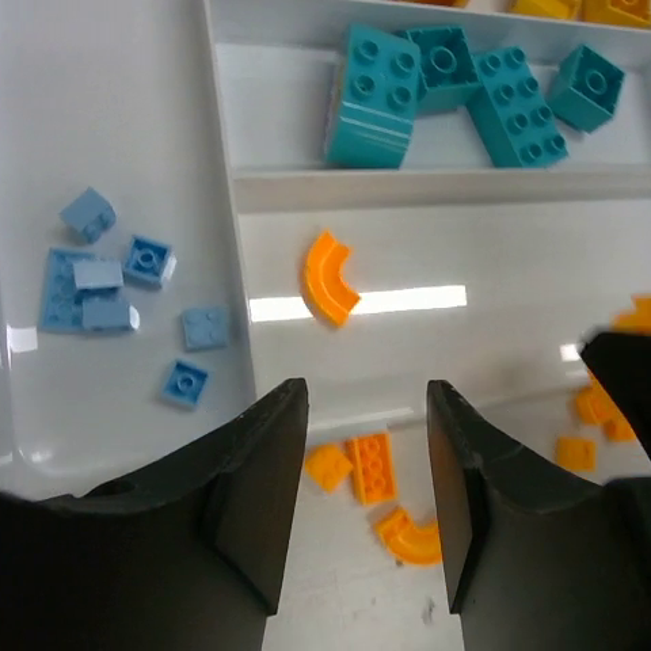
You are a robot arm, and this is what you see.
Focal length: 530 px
Keeping the curved orange lego @ (330, 294) where it is, which way must the small square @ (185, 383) be moved to reach it, right or left?
A. right
B. left
Answer: A. right
in this photo, which way does the small square have to slide to end up at the small orange brick @ (327, 464): right or left?
A. right
B. left
Answer: A. right
To get to the small orange brick @ (327, 464), does the curved orange lego @ (330, 294) need to travel up or down in the frame?
A. up
B. down
Answer: B. down
Is the small orange brick @ (327, 464) small enough across to fit between gripper fingers set to 30 millimetres?
A. No
B. Yes
Answer: B. Yes
Is the width of the small square greater than 31 millimetres?
A. No
B. Yes
Answer: A. No
